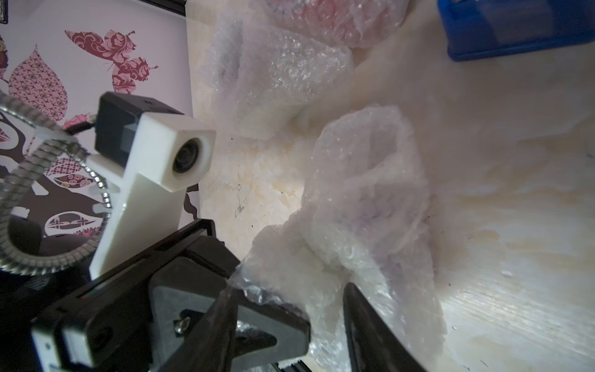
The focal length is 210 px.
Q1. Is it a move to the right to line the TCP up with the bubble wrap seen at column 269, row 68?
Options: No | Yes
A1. No

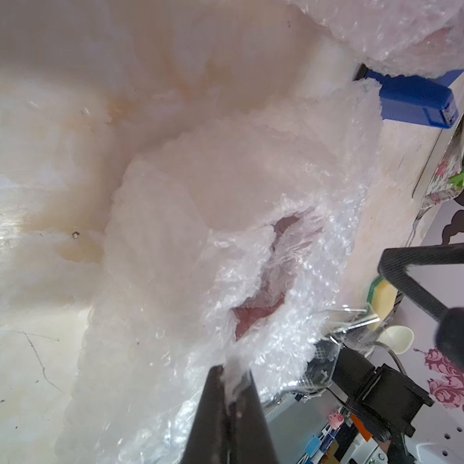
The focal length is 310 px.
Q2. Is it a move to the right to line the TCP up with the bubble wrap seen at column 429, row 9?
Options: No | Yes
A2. Yes

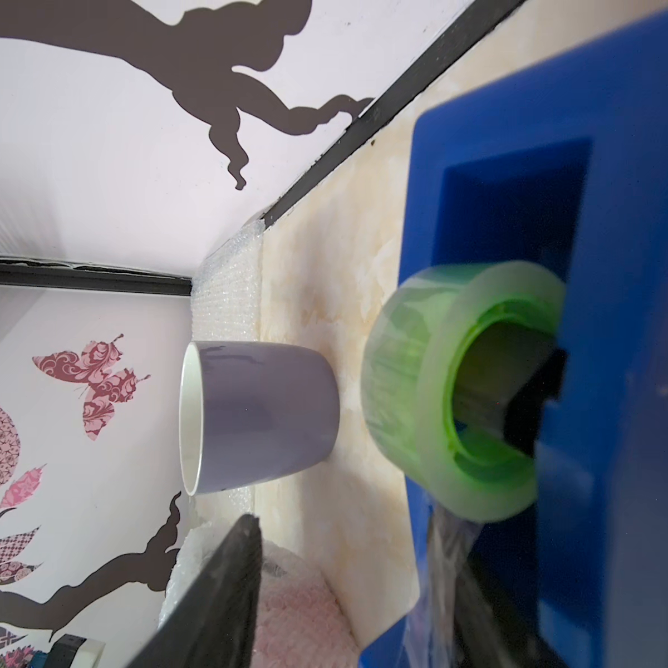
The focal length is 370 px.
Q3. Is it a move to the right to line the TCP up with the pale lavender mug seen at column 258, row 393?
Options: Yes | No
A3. No

